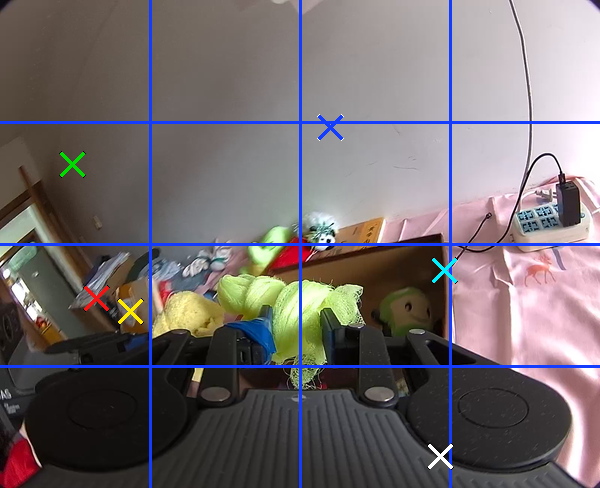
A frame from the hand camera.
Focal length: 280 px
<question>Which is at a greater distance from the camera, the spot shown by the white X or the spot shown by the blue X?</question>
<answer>The spot shown by the blue X.</answer>
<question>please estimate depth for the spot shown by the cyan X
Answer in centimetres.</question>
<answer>30.4 centimeters.</answer>
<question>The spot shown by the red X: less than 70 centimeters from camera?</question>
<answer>No.</answer>
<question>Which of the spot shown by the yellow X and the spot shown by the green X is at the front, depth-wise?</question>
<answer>The spot shown by the yellow X.</answer>
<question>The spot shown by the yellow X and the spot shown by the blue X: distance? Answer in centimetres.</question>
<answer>86.1 centimeters.</answer>
